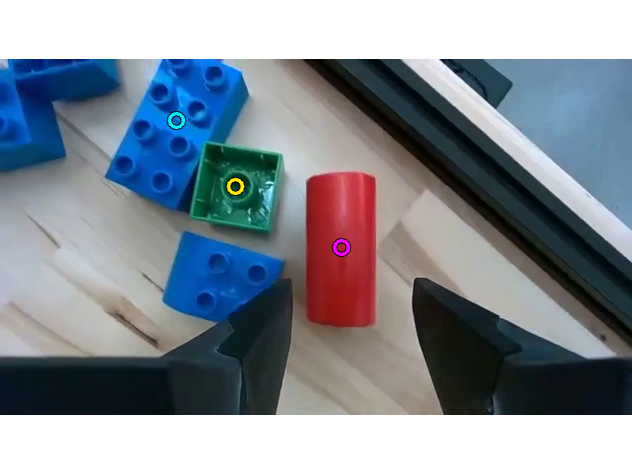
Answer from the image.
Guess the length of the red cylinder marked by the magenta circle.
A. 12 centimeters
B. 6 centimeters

B.

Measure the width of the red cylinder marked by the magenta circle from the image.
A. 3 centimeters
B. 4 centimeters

A.

